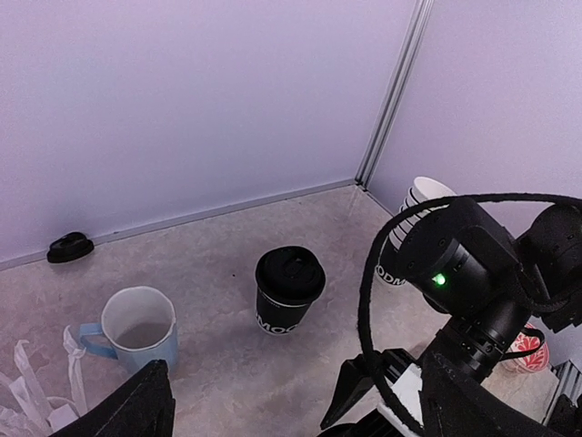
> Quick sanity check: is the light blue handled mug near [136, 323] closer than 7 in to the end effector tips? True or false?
false
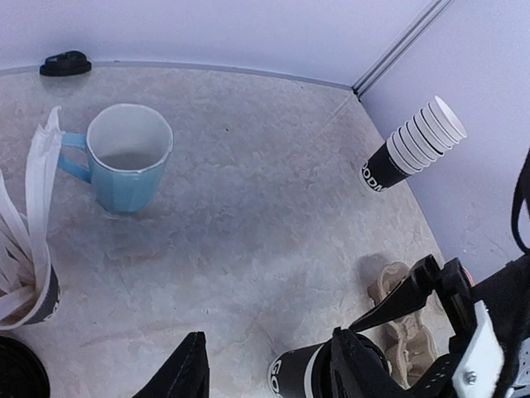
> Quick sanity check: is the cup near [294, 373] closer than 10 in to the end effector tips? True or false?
true
